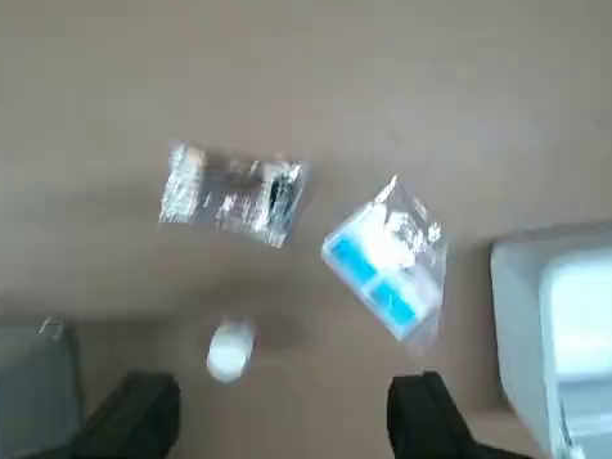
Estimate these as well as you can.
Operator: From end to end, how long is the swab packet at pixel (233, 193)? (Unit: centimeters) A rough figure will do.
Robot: 12 cm.
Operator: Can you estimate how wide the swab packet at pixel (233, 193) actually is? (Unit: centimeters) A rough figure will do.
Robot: 7 cm.
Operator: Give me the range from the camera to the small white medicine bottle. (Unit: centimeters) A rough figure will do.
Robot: 37 cm.
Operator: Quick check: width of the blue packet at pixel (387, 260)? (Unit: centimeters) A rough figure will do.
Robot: 11 cm.
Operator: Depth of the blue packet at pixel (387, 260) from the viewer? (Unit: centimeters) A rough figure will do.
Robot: 43 cm.
